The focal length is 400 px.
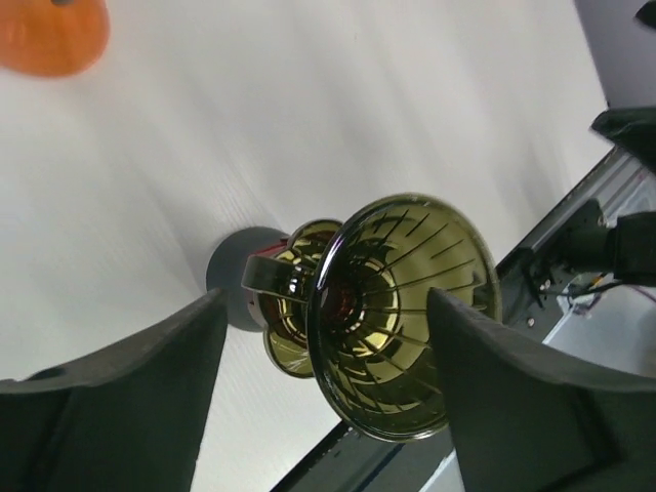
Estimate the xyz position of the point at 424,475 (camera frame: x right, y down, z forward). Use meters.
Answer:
(0.103, 0.249, 0.438)

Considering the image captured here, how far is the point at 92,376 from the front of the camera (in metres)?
0.072

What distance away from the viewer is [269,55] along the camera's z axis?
36.0 cm

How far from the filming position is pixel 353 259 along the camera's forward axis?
22.6cm

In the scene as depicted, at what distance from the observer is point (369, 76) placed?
413mm

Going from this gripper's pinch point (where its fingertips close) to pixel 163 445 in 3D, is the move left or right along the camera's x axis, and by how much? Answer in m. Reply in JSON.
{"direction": "left", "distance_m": 0.036}

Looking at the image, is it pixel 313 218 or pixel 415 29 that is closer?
pixel 313 218

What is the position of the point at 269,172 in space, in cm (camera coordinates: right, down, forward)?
(-5.6, -6.8, 35.8)

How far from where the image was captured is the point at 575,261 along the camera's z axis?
541 millimetres

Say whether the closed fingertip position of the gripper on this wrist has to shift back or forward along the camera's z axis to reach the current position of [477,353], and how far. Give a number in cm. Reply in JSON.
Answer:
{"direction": "back", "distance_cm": 5.2}

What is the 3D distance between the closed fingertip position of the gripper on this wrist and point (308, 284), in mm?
12

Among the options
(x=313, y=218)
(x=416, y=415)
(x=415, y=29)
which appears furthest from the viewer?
(x=415, y=29)

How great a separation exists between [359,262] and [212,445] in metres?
0.219

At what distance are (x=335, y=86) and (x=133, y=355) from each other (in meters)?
0.361

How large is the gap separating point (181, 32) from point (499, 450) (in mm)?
361

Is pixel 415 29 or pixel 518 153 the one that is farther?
pixel 518 153

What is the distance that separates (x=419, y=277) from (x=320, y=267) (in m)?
0.084

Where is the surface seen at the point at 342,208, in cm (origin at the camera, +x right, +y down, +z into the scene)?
(1.1, -4.0, 39.5)

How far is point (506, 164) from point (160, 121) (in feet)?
1.362

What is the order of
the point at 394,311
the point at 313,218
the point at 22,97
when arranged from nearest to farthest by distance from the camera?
the point at 394,311 → the point at 22,97 → the point at 313,218

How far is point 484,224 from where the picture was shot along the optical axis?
1.624 ft

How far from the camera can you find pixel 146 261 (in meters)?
0.309

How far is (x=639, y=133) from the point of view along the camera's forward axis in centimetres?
20.1

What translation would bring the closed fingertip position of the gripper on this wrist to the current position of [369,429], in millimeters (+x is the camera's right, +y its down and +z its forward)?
(17, 53, 7)

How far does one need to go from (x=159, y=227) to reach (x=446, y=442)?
383mm

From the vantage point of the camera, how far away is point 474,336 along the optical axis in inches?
3.89

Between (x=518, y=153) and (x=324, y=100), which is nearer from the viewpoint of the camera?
(x=324, y=100)
